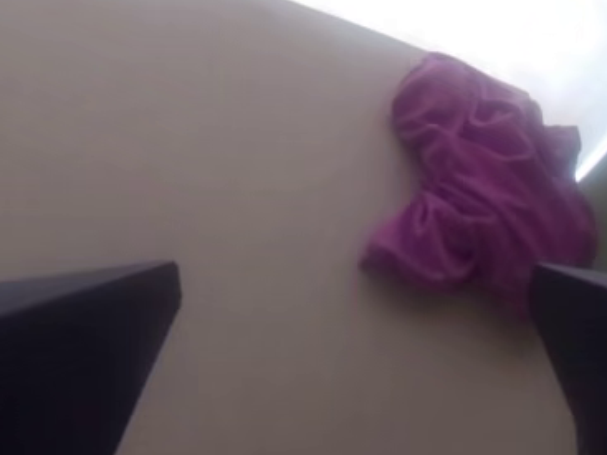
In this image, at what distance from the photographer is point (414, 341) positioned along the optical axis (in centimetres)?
38.4

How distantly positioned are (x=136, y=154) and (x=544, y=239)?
0.301m

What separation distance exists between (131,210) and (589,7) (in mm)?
693

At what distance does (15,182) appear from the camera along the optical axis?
357 mm

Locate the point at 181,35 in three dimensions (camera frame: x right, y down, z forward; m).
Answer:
(-0.113, -0.170, 0.485)

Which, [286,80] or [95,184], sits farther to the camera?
[286,80]

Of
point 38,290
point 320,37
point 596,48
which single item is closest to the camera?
point 38,290

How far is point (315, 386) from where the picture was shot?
1.140 feet

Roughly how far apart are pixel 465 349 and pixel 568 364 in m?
0.313

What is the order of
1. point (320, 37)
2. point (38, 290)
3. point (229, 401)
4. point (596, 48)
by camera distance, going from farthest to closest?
point (596, 48), point (320, 37), point (229, 401), point (38, 290)

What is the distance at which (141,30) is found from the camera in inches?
18.64

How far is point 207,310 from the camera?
355mm

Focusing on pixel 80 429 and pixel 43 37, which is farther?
pixel 43 37

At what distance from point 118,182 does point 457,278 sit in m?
0.247

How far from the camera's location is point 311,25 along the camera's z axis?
1.798ft

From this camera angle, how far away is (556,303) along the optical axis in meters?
0.098

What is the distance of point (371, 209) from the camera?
441mm

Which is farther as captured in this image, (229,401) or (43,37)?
(43,37)

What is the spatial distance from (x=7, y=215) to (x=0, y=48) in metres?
0.165

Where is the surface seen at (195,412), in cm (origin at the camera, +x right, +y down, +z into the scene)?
(-6.3, 10.9, 31.6)

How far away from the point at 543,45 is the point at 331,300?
0.608m

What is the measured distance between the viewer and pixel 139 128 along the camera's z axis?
0.416 m

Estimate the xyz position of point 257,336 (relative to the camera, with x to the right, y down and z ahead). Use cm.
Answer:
(-3.0, 6.9, 35.5)
